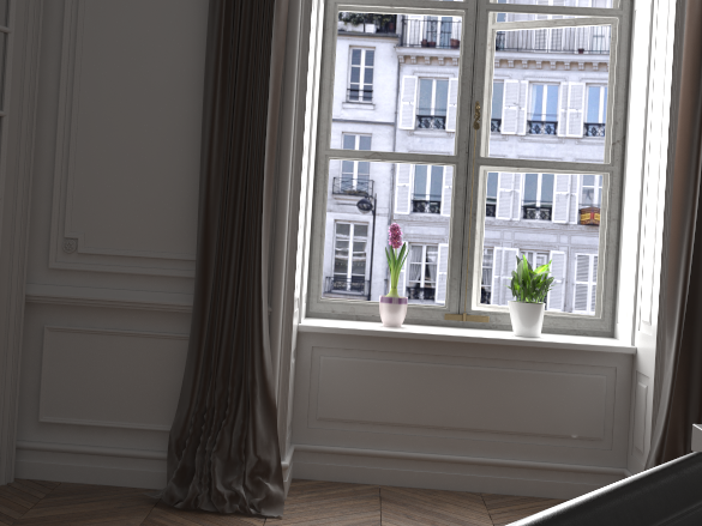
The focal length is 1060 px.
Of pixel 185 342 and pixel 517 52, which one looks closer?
pixel 185 342

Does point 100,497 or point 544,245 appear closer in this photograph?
point 100,497

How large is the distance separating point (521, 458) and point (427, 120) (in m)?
3.69

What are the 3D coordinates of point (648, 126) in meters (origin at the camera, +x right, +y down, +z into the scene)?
(1.30, -0.60, 4.67)

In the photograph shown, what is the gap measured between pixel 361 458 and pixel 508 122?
382 centimetres

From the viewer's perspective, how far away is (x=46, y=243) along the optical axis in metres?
4.42

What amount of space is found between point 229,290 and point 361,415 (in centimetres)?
90

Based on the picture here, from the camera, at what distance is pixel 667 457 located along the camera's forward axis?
14.0 ft

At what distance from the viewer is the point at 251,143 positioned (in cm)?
429

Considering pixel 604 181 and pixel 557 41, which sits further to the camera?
pixel 557 41

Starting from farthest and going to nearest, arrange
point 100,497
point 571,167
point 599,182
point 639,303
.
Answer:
point 599,182 → point 571,167 → point 639,303 → point 100,497

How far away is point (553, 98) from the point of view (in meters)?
7.85

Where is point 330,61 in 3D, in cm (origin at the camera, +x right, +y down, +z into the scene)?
(-10, -96, 503)

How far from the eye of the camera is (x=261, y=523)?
13.3 feet

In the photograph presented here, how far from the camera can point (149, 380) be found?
175 inches

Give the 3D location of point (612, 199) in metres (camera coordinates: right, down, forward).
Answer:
(1.22, -0.30, 5.03)

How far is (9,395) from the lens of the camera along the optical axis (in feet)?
14.1

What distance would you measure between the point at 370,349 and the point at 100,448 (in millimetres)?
1247

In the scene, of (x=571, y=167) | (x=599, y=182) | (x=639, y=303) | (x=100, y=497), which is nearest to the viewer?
(x=100, y=497)

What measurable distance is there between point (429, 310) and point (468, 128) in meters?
0.88

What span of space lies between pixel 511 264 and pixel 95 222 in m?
4.17

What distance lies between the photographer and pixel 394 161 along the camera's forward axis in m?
5.05

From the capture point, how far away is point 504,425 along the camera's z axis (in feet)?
15.6
